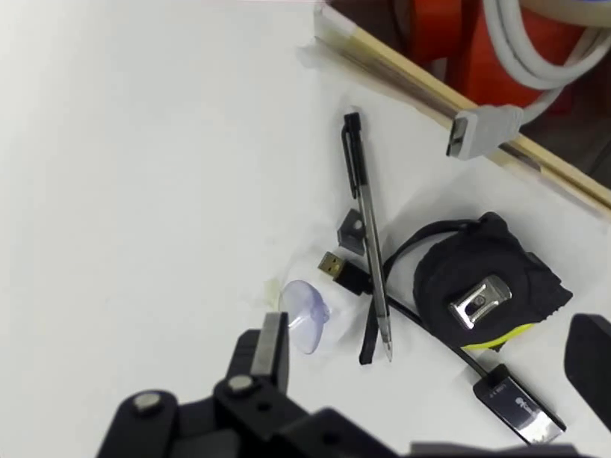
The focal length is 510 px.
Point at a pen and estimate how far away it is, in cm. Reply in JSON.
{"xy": [353, 125], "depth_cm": 27.7}
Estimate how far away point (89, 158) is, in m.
0.291
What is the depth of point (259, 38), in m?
0.270
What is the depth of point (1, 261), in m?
0.312
